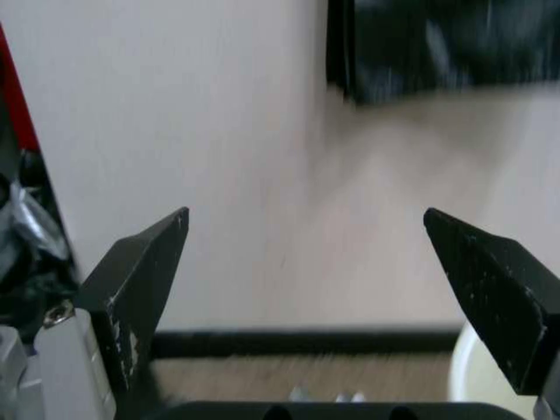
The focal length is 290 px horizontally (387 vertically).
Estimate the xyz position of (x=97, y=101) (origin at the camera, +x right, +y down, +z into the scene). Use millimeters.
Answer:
(-258, -116, 399)

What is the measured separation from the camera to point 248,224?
0.457 meters

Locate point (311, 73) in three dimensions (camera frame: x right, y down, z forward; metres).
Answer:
(0.041, -0.138, 0.379)

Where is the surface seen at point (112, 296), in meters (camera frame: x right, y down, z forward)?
(-0.043, 0.016, 0.073)

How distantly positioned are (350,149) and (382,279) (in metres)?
0.187

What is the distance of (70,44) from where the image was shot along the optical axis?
1.230 feet

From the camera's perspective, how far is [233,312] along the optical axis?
0.517 meters

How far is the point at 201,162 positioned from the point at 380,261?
0.310 m

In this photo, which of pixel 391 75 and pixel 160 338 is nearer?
pixel 391 75

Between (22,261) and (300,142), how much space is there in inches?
17.41

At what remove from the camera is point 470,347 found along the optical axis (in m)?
0.226

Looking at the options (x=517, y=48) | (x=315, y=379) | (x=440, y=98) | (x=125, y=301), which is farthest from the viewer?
(x=315, y=379)

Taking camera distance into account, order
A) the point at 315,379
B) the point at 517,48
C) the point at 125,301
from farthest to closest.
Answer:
the point at 315,379 > the point at 517,48 > the point at 125,301

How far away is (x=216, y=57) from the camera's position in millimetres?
375

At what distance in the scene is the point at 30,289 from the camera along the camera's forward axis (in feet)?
1.432

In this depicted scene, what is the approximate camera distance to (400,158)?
41.8 cm

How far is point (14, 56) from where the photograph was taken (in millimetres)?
384

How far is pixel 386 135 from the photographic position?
406mm

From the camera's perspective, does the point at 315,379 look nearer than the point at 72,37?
No

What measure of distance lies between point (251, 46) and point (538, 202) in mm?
467

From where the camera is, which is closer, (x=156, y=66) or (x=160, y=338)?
(x=156, y=66)

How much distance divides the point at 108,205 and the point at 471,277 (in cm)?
49.1

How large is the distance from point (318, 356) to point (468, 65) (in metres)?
0.417
